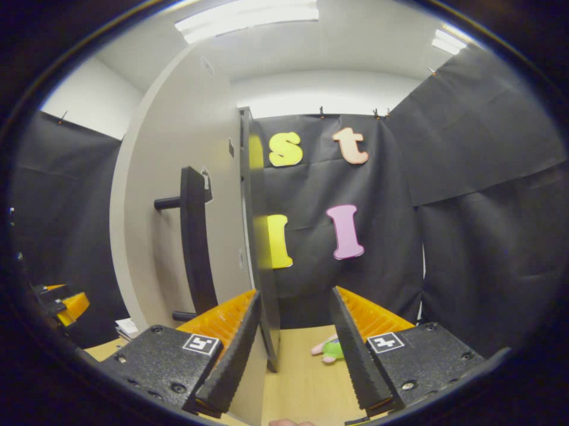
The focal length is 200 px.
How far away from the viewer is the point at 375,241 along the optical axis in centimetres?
86.5

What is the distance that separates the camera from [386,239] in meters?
0.855

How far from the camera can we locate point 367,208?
34.88 inches

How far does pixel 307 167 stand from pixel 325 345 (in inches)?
37.63

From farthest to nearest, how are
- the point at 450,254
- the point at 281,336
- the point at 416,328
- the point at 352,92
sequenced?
the point at 352,92 > the point at 281,336 > the point at 450,254 > the point at 416,328

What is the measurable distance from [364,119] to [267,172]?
0.743 metres

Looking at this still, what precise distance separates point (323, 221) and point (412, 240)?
50.2cm

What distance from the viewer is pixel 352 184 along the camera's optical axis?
928 mm

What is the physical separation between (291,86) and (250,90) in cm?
38.2

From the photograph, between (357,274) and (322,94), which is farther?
(322,94)

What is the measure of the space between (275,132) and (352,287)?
3.487ft

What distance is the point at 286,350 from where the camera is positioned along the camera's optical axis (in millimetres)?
612

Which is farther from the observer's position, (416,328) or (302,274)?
(302,274)

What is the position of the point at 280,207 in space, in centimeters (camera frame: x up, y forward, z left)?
(2.9, 95.9, 2.2)

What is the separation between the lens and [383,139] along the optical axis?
95.0 centimetres

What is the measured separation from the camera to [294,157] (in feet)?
3.258

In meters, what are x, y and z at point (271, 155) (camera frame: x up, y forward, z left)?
(0.360, 0.999, 0.075)

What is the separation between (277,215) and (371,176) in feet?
1.792

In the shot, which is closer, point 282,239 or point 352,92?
point 282,239

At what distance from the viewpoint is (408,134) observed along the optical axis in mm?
802

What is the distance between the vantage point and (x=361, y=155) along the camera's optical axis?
3.115 ft

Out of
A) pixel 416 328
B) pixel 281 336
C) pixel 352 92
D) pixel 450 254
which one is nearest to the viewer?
pixel 416 328

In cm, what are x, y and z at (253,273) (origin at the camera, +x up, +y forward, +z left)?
(-15.9, 41.6, 7.1)
